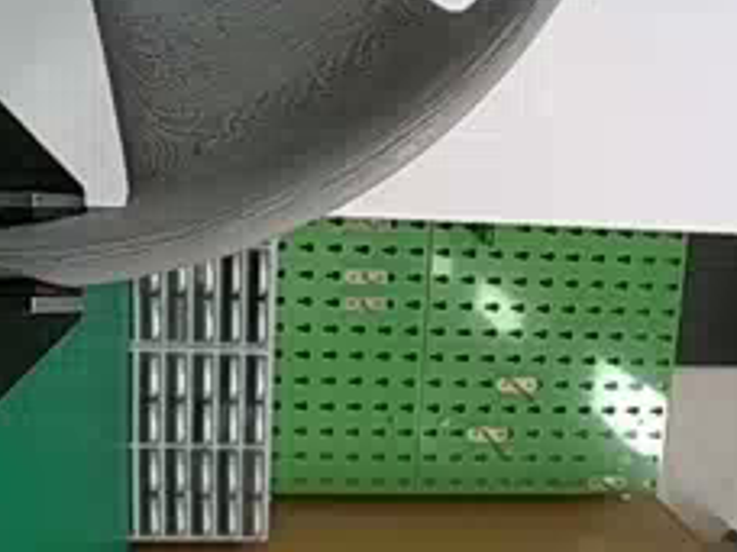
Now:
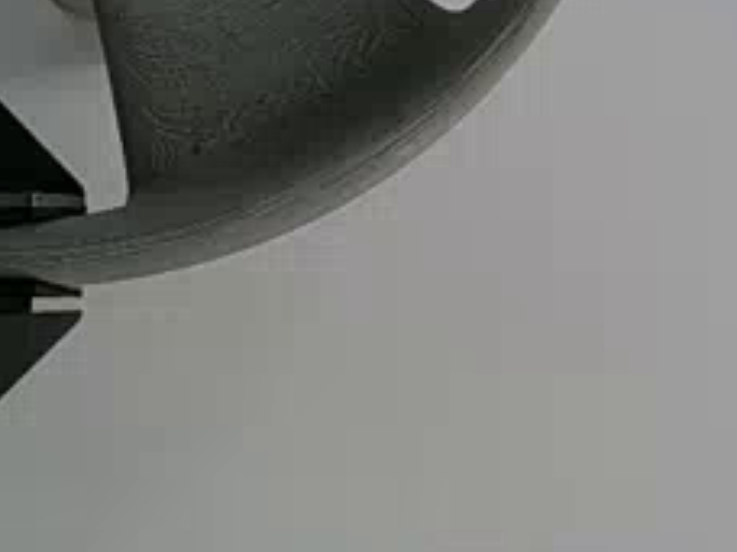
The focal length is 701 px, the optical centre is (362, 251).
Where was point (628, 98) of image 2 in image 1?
out of view
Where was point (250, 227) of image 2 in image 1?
moved
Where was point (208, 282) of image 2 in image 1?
out of view
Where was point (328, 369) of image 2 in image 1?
hidden
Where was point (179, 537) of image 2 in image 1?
hidden
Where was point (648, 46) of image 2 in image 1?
out of view
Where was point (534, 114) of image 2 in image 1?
out of view
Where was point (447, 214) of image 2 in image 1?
out of view
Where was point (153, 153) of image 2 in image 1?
on the gripper
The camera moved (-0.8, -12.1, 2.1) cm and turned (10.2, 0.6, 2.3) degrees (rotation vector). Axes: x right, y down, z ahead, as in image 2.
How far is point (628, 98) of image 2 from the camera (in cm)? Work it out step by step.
Match in image 1: out of view, so can't triangulate
Depth by eye: about 38.1 cm
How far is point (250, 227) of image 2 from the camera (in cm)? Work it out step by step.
Match in image 1: it moved, so can't triangulate
Depth by eye: about 13.8 cm
